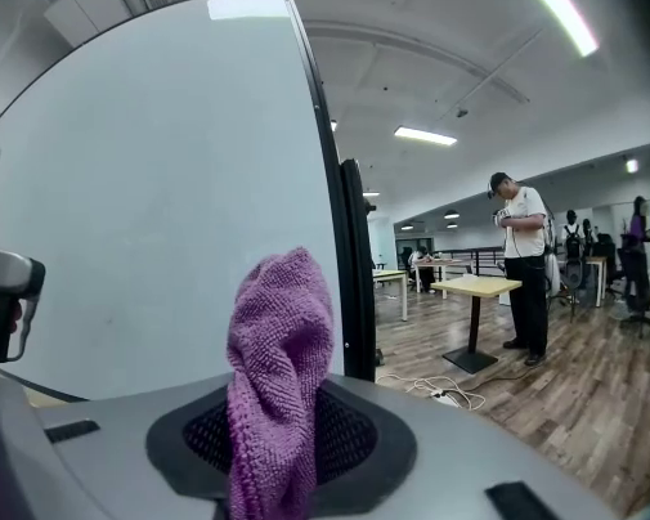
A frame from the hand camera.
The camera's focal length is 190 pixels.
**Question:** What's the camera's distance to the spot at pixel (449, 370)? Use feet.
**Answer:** 4.8

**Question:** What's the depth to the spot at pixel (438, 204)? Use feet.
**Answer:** 14.7

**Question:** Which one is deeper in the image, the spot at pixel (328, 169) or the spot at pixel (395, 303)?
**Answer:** spot at pixel (395, 303)

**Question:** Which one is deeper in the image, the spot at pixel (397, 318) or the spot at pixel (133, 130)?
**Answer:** spot at pixel (397, 318)

